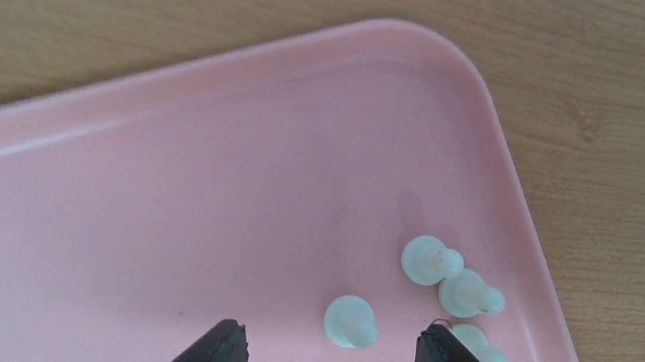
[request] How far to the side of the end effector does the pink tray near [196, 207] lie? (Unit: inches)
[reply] Left: 1.7 inches
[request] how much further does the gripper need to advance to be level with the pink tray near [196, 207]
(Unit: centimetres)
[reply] About 4.7 centimetres
